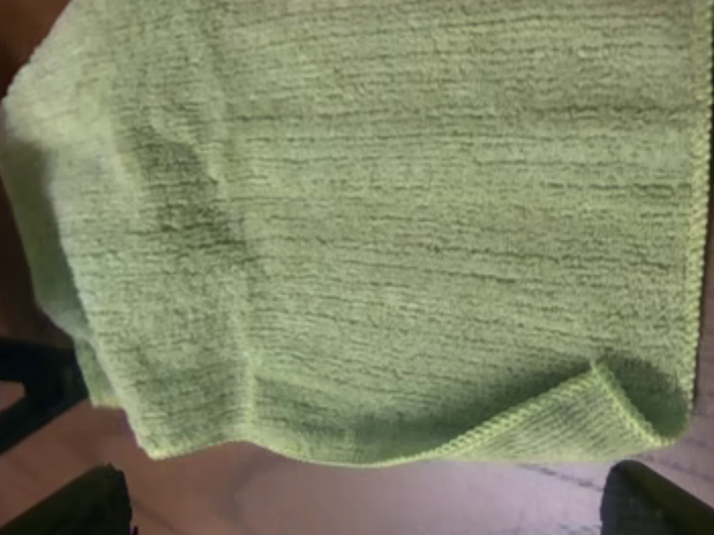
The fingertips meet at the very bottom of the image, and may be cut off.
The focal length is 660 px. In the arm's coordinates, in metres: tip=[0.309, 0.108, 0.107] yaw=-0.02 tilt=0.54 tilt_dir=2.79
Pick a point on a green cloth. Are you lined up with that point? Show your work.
Green cloth: pixel (357, 110)
Where the gripper would land: (559, 302)
Offset right in the image ≈ -0.066 m
Offset up in the image ≈ 0.054 m
Image right, in the arm's axes = (cos(yaw), sin(yaw)) = (cos(-0.02), sin(-0.02)) = (1.000, -0.020)
Image up, in the arm's axes = (-sin(yaw), cos(yaw)) = (0.020, 1.000)
Move = offset right × image right + offset up × image up = -0.066 × (1.000, -0.020) + 0.054 × (0.020, 1.000) = (-0.065, 0.055) m
Goal = tip + move = (0.309, 0.108) + (-0.065, 0.055) = (0.244, 0.163) m
Distance to move = √((-0.065)² + 0.055²) = 0.085 m
Lined up (within 0.02 m)? 0.085 ≥ 0.02, so no
